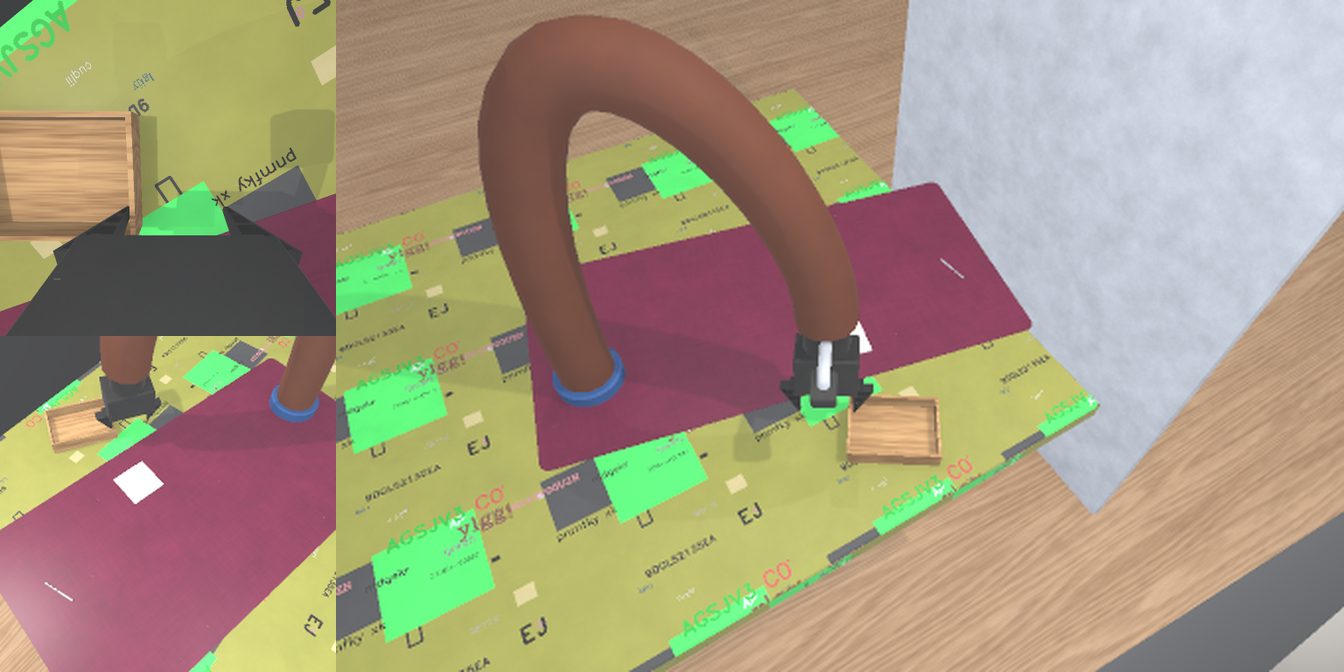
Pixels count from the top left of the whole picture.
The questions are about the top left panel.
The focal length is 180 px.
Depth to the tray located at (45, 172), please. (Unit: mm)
It's about 137 mm away.
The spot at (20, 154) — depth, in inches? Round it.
That's 5 in.
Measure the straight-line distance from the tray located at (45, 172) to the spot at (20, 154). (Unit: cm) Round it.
Roughly 2 cm.
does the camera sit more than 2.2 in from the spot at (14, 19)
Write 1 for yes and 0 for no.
1
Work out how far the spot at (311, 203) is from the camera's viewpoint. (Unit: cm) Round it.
13 cm from the camera.
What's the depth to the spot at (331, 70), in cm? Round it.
Close to 12 cm.
